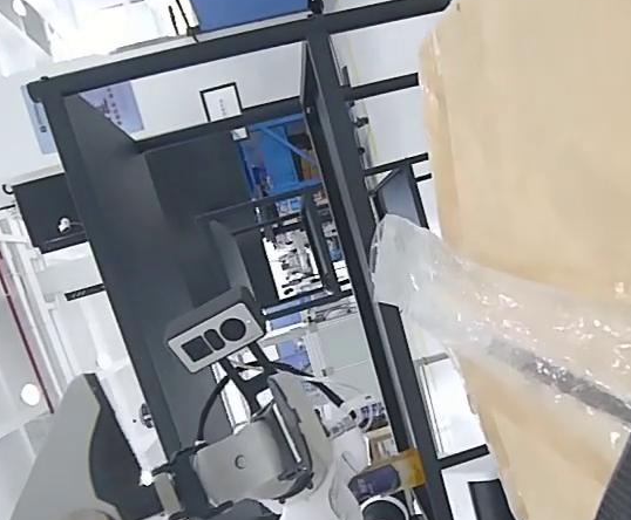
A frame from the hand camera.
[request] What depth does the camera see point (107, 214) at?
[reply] 76.8 centimetres
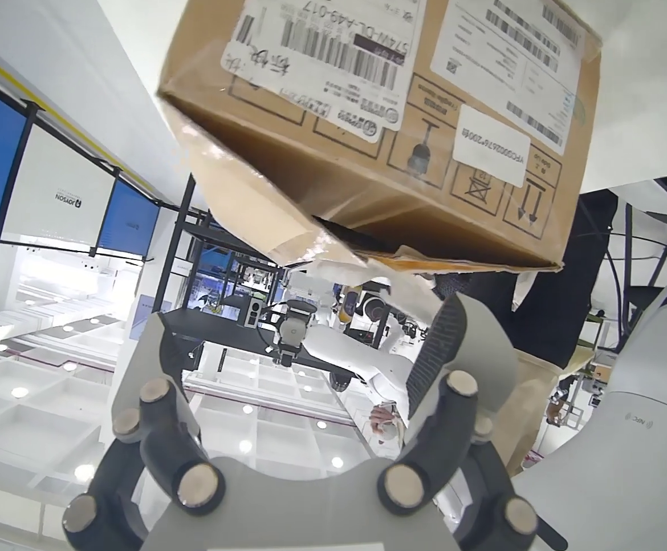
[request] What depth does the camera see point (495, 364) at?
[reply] 7.8 centimetres
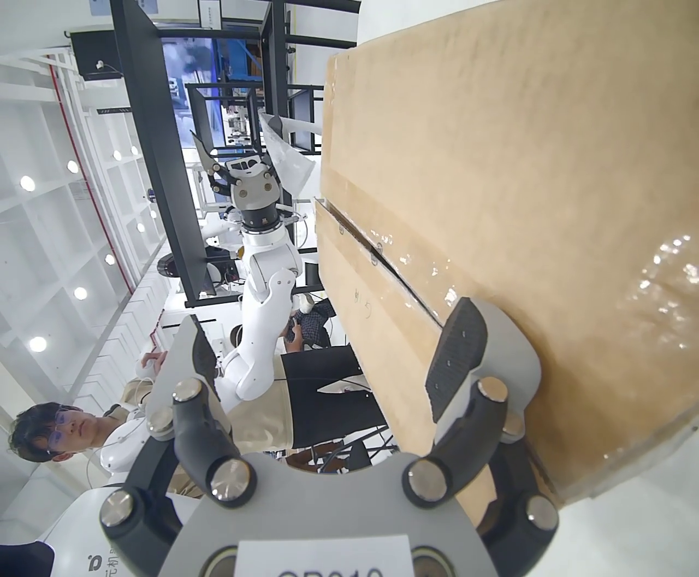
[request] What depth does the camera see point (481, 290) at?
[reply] 11.3 centimetres
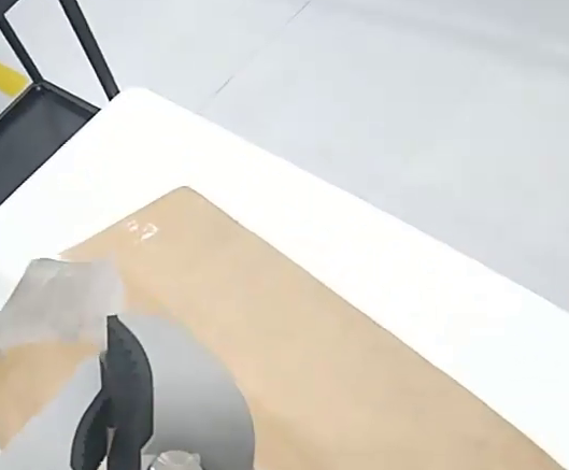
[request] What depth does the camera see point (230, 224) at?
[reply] 38.8 centimetres
